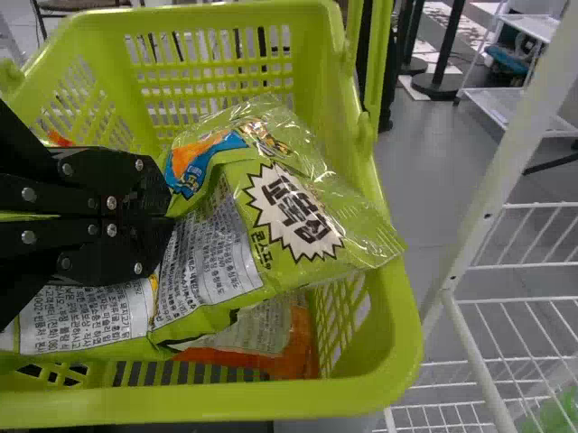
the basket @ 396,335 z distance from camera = 143 mm.
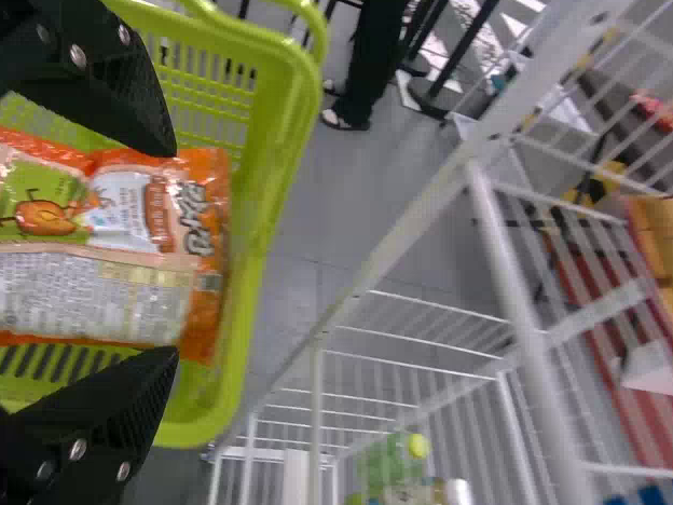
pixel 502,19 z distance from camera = 4265 mm.
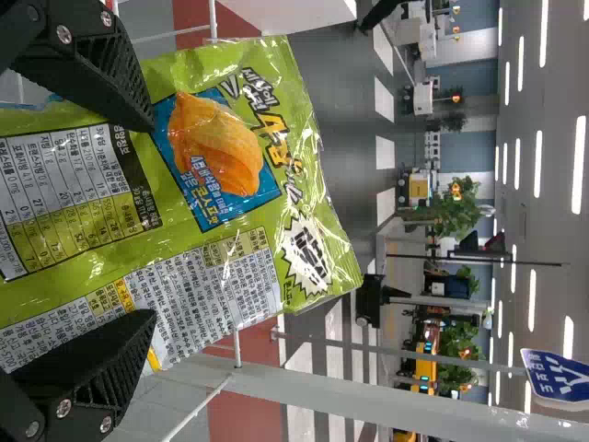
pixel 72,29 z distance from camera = 106 mm.
